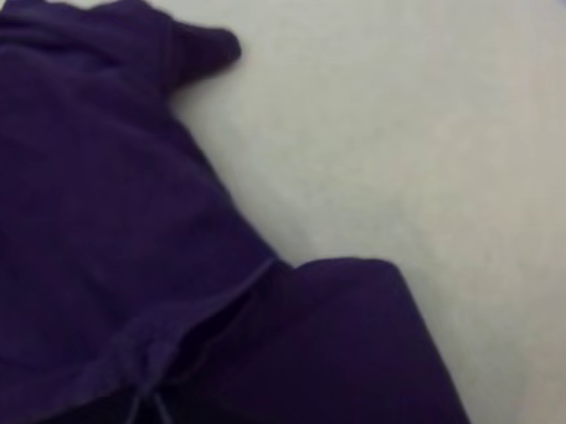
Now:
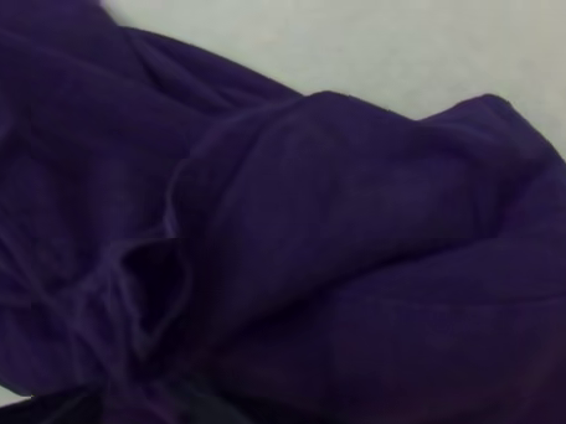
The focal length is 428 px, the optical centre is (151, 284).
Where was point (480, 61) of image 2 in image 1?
[490, 203]
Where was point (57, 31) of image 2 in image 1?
[55, 91]
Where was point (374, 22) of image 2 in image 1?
[396, 146]
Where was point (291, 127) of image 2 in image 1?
[313, 275]
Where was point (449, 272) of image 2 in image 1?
out of view
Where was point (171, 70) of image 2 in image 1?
[185, 172]
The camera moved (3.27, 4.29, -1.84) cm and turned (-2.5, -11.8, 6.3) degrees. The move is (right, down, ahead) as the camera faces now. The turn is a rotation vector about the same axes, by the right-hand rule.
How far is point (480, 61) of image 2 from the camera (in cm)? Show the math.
Same point in image 1: (490, 203)
Lens distortion: too large to triangulate
Depth by eye: about 14.2 cm
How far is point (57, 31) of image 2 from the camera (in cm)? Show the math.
Same point in image 1: (55, 91)
Lens distortion: too large to triangulate
Depth by eye: about 19.0 cm
